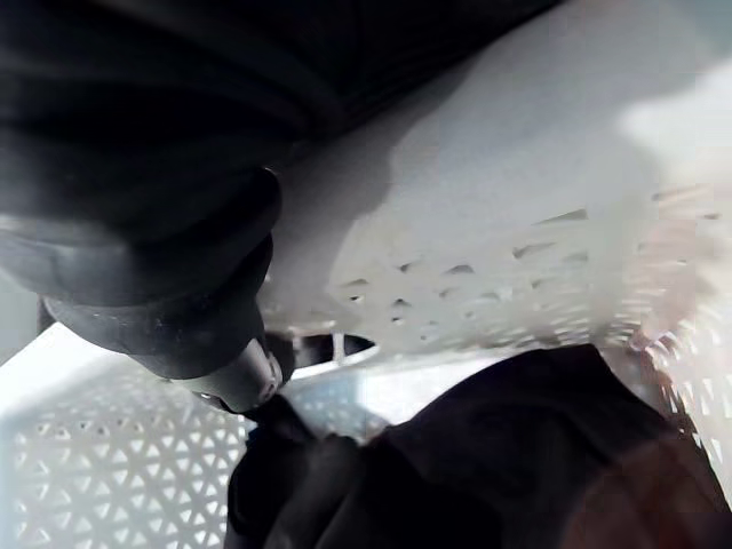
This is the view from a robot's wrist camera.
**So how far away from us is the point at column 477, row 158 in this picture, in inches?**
2.6

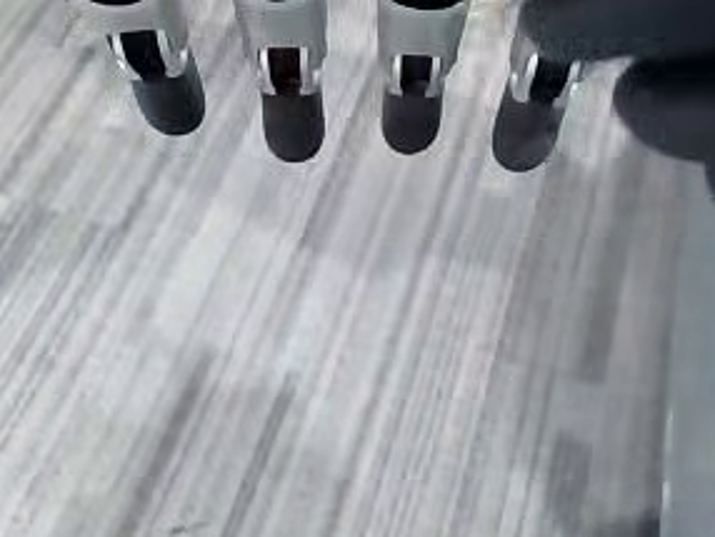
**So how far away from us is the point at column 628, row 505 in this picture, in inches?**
21.5

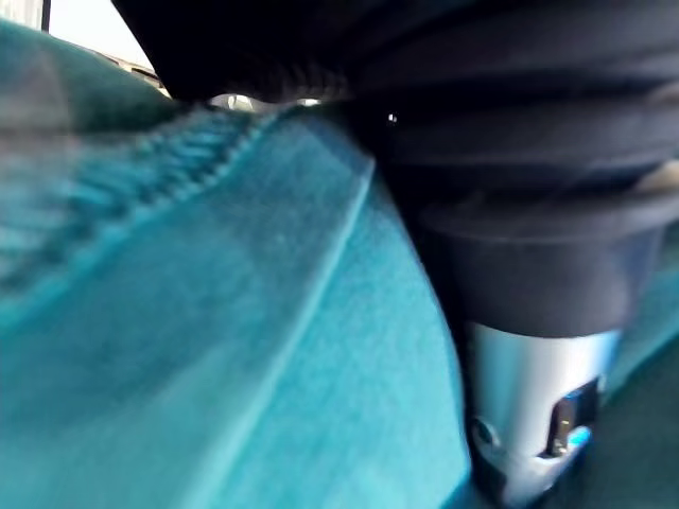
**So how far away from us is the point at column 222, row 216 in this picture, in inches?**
2.5

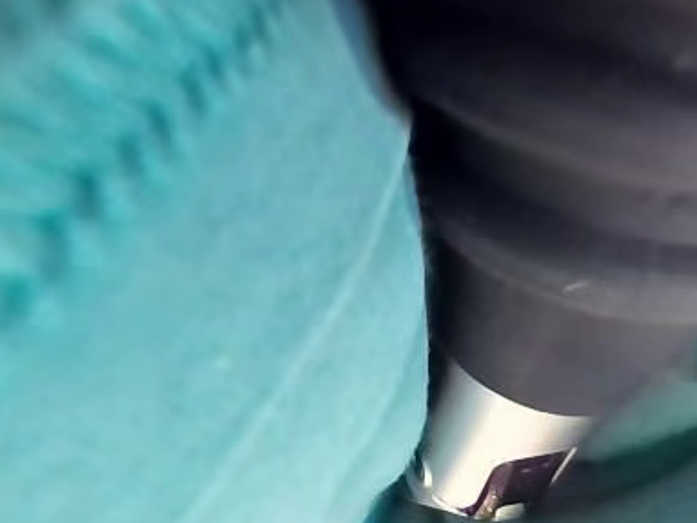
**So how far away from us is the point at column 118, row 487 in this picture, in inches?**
1.8

